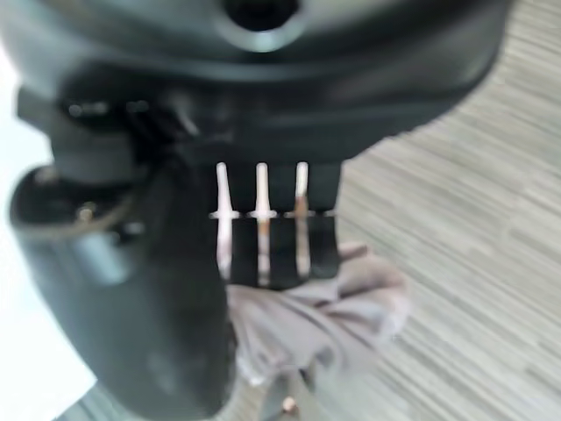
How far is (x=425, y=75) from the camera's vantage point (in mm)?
50

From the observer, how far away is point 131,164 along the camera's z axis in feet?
0.176

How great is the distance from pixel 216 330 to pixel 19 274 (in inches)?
9.81

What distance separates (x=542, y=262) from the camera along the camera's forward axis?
0.672m

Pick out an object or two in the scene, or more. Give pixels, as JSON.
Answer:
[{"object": "crumpled grey fabric", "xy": [341, 319]}]

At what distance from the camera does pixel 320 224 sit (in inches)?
4.15

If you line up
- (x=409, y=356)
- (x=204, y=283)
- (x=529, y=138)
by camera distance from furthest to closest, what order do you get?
1. (x=529, y=138)
2. (x=409, y=356)
3. (x=204, y=283)

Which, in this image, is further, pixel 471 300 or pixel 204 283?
pixel 471 300

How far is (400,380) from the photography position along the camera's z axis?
611 millimetres

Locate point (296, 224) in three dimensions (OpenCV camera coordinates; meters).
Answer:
(0.007, 0.002, 0.104)

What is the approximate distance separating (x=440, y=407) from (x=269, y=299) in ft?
2.317

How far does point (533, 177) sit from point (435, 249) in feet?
1.245

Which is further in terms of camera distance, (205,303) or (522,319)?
(522,319)

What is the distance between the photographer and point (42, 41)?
42mm

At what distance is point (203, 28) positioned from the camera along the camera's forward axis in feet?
0.132

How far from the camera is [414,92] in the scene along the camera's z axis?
5.2 centimetres

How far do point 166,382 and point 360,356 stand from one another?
7.6cm

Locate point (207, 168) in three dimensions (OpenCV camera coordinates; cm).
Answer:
(-2.2, -1.5, 7.9)
